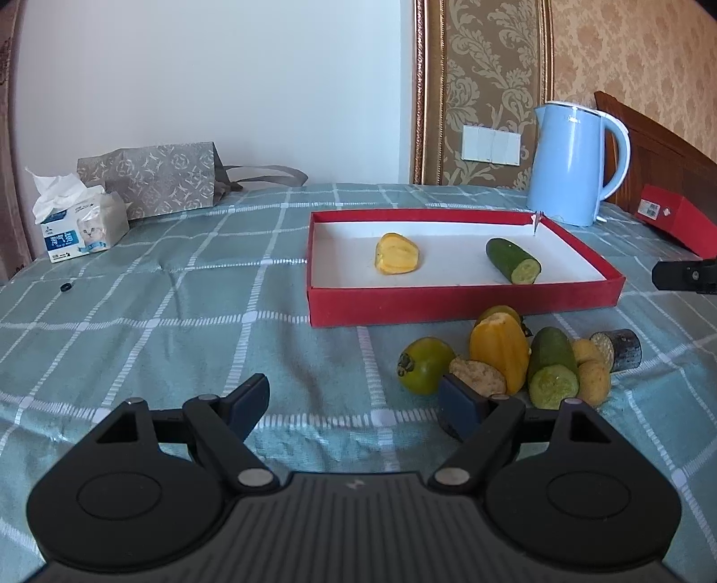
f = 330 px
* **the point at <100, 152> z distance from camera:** 675 millimeters
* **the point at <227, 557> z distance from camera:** 38 millimeters
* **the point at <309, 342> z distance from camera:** 237 millimeters
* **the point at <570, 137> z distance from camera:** 466 millimeters
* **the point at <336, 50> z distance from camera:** 662 millimeters
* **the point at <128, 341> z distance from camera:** 228 millimeters
